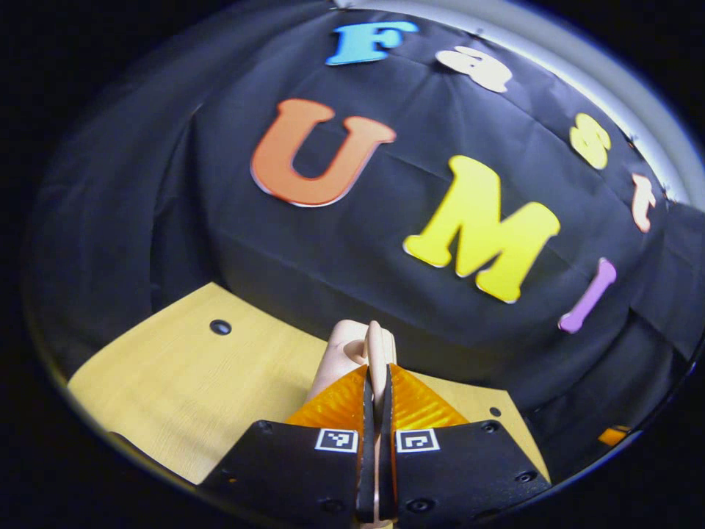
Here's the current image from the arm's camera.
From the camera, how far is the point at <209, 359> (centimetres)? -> 35.2 cm
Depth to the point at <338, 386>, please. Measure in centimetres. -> 10.5 cm
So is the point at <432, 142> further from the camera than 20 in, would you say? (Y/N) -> N
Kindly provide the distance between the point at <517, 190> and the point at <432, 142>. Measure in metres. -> 0.214 m
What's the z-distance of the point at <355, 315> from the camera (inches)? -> 20.7 in
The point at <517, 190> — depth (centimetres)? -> 37.6 cm
